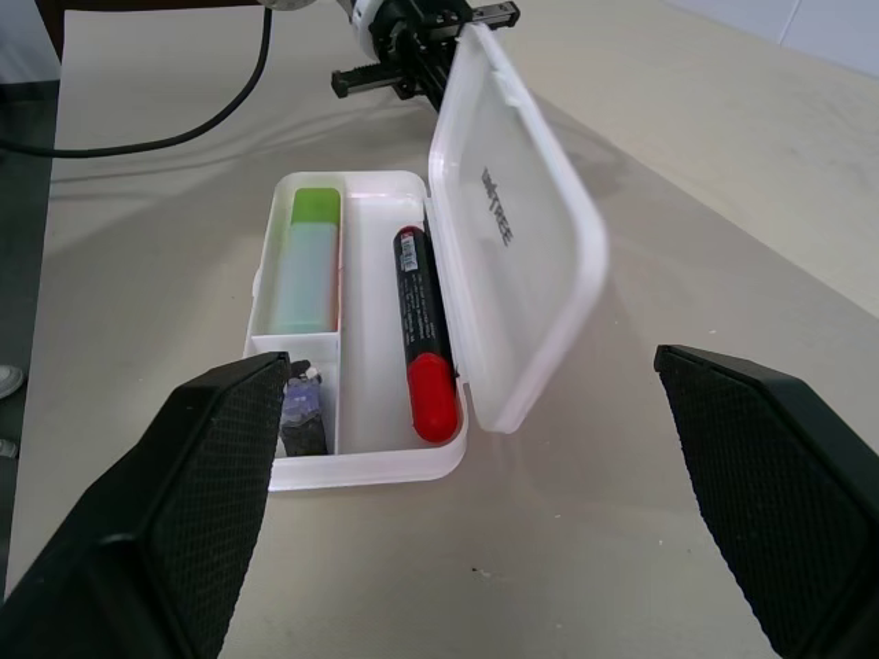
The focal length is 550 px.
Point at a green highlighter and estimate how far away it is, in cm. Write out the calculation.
Pixel: (306, 284)
Edge pixels: (279, 260), (337, 261)
Size in the image = √((337 - 279)² + (261 - 260)²) = 58 px
Actual size ≈ 3.0 cm
Depth = focal length × actual size / size in the image = 550 × 3.0 / 58 = 28.4 cm
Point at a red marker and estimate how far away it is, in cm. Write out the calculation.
Pixel: (426, 339)
Edge pixels: (403, 337), (446, 332)
Size in the image = √((446 - 403)² + (337 - 332)²) = 43 px
Actual size ≈ 2.0 cm
Depth = focal length × actual size / size in the image = 550 × 2.0 / 43 = 25.6 cm
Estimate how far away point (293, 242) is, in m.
0.286
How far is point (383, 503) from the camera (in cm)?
21.7
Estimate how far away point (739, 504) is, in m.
0.076
